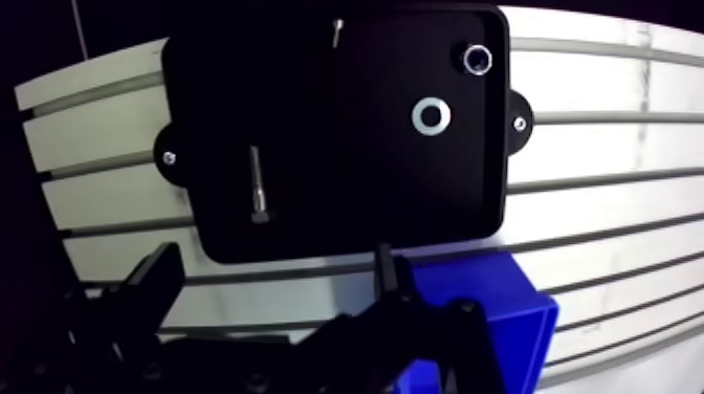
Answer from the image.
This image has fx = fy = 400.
Of the spot at (7, 276) and the spot at (20, 83), which one is farther from the camera? Answer: The spot at (7, 276).
What depth would a depth sensor at the camera report for the spot at (666, 201)? (Unit: inches) Answer: 10.8 inches.
Give me the direct distance from the spot at (457, 84) to the spot at (454, 127). (Unit: inches) Answer: 1.1 inches.
what is distance between the spot at (660, 369) and the spot at (666, 201)
(Unit: inches) Answer: 10.4 inches.
How far off is the spot at (20, 83) from the spot at (260, 274)? (Unit: inches) Answer: 9.3 inches.
camera to the spot at (454, 127) distance pls
(Unit: inches) Answer: 9.4 inches.
Am I right that the spot at (260, 274) is closer to the camera than the spot at (457, 84), or not? Answer: No.
